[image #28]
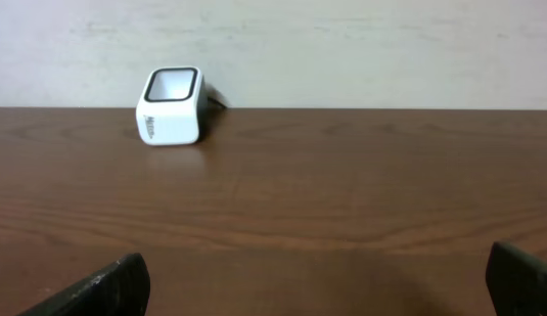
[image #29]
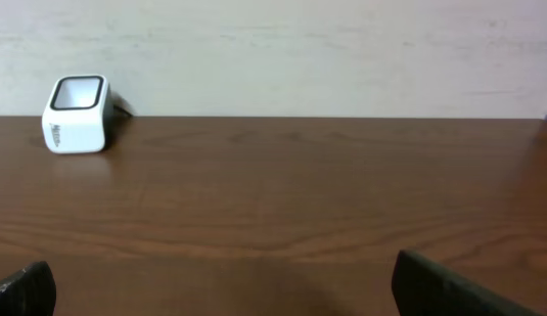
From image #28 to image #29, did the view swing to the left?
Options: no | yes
no
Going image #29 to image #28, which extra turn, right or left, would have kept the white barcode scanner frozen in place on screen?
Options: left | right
right
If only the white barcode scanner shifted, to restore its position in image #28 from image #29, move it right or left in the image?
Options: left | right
right
